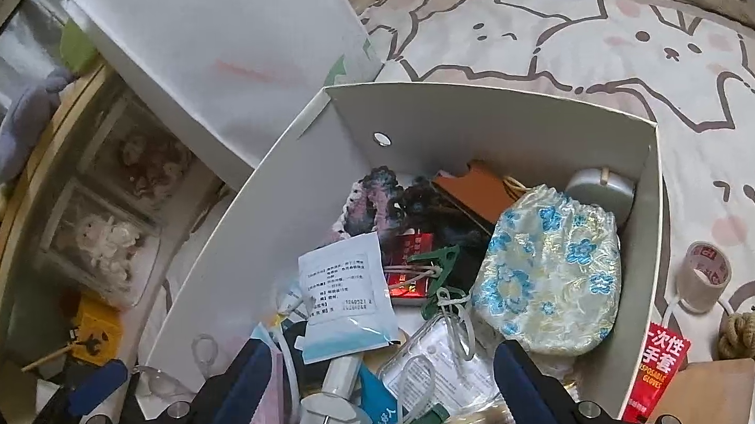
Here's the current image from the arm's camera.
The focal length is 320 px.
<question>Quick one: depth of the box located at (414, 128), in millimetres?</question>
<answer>251 millimetres</answer>
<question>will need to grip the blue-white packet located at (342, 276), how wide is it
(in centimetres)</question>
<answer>5.7 centimetres</answer>
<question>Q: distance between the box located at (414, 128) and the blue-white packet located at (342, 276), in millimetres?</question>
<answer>135 millimetres</answer>
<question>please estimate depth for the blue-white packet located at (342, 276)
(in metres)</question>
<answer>0.223 metres</answer>
